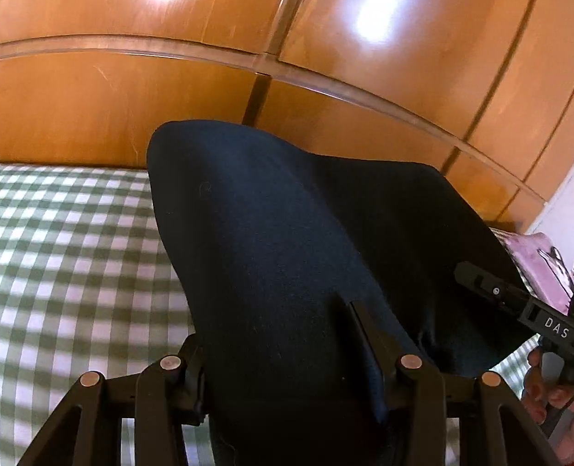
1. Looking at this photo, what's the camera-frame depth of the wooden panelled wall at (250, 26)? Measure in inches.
10.0 inches
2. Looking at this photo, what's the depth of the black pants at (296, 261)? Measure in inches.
5.0 inches
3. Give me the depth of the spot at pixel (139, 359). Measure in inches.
6.5 inches
